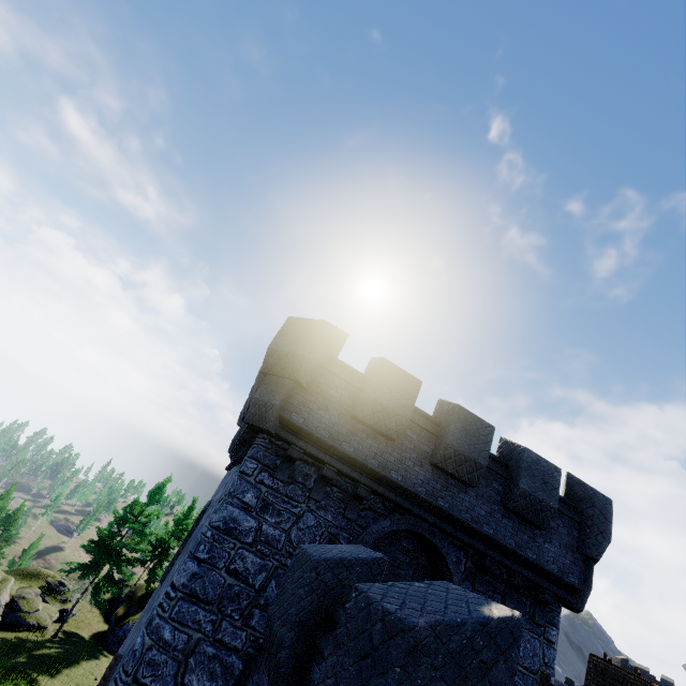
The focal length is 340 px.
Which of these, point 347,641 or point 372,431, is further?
point 372,431

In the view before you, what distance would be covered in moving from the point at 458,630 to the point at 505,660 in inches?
21.9

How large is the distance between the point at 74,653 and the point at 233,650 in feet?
93.1

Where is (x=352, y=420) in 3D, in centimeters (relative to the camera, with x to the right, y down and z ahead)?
(24, 204, 900)

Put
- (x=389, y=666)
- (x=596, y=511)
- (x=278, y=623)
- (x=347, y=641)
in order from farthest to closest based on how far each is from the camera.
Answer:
(x=596, y=511) → (x=278, y=623) → (x=347, y=641) → (x=389, y=666)

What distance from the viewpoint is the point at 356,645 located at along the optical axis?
349cm

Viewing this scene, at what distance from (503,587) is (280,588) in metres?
6.57

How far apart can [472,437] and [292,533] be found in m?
5.29

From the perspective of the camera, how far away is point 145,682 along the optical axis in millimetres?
6348

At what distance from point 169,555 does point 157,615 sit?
3734 cm

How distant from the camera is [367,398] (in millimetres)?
8852

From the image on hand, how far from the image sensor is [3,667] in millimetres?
18297

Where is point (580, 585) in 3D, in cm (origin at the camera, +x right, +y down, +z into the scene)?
(658, 672, 950)

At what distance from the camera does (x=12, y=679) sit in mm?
18344

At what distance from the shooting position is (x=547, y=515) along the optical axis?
376 inches

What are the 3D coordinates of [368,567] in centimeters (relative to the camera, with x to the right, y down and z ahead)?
(43, 384, 586)

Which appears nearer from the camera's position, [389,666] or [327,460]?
[389,666]

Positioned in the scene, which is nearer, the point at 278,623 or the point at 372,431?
the point at 278,623

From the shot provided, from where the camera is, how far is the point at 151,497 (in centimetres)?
2980

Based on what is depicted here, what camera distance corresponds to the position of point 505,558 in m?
9.17

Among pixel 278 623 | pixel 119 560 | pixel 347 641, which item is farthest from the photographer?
pixel 119 560

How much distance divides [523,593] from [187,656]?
334 inches

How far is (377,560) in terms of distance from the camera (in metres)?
5.95
